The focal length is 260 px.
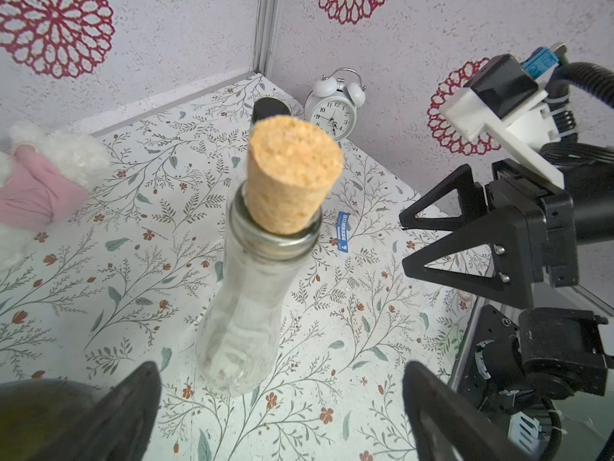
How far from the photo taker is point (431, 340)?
428 millimetres

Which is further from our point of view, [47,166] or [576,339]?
[576,339]

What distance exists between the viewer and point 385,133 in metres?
0.657

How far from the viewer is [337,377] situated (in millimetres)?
357

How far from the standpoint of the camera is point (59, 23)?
0.351 m

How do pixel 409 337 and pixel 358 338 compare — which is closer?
pixel 358 338

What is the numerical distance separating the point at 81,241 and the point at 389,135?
655mm

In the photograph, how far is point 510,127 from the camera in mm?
189

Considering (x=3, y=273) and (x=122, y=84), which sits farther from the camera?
(x=122, y=84)

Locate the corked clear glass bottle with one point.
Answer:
(245,310)

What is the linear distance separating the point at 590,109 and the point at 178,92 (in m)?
0.776

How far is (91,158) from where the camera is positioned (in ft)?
1.058

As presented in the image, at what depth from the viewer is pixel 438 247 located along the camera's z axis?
20.6 centimetres

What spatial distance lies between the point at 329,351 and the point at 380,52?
573mm

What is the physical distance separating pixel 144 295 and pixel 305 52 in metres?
0.640

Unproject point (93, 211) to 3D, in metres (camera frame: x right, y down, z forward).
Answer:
(-0.332, -0.028, 0.371)

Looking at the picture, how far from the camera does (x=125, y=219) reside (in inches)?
15.01

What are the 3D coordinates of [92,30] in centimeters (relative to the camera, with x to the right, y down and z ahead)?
(-35.2, -30.8, 38.9)
